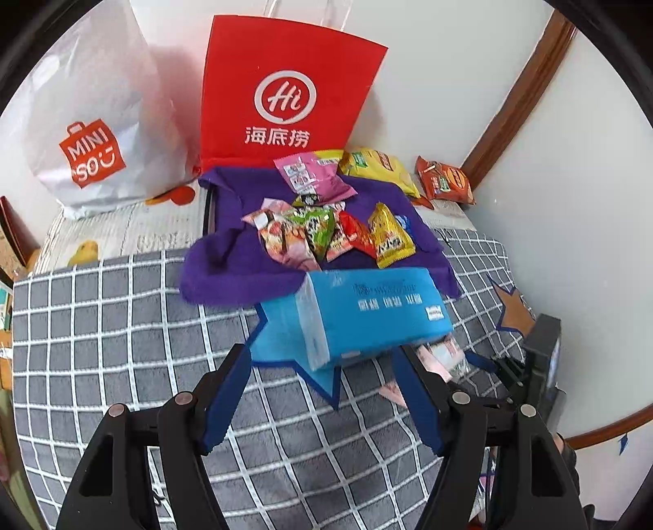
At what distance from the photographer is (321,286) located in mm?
230

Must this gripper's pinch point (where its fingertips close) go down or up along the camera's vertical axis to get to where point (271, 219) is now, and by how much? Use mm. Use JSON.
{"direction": "up", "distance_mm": 99}

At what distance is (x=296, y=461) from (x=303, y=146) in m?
0.400

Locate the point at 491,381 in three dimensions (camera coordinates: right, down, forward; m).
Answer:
(0.246, 0.143, 0.283)

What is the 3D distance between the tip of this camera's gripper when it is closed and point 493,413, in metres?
0.091

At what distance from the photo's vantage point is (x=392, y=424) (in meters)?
0.225

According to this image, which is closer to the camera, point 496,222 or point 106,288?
point 106,288

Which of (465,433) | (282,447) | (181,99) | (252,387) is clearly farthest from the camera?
(181,99)

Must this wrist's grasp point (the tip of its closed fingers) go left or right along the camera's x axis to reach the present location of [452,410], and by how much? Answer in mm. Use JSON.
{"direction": "right", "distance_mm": 44}

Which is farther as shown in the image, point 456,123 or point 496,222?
point 496,222

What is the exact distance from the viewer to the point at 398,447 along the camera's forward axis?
0.205 meters

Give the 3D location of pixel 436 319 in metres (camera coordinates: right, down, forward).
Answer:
(0.123, 0.040, 0.249)

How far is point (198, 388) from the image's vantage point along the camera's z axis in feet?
0.255

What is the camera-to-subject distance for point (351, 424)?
0.218 metres

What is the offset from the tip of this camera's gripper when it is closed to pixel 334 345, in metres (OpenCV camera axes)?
(0.011, 0.017, 0.074)

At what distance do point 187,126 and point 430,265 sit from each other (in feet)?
1.437

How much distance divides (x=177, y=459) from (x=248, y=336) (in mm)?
198

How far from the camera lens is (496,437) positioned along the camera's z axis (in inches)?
2.22

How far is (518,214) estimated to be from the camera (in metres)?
0.500

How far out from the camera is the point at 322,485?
17.1 centimetres

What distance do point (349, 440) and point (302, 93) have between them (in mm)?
415

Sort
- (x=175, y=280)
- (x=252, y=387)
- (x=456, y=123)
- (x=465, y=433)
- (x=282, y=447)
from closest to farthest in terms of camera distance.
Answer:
1. (x=465, y=433)
2. (x=282, y=447)
3. (x=252, y=387)
4. (x=175, y=280)
5. (x=456, y=123)

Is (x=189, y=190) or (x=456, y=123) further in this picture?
(x=456, y=123)

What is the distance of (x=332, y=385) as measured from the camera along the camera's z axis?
238 millimetres

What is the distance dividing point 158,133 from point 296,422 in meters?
0.375

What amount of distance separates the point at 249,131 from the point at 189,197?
13.2cm

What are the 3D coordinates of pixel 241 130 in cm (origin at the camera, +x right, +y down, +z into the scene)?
(-11.3, -21.5, 29.4)
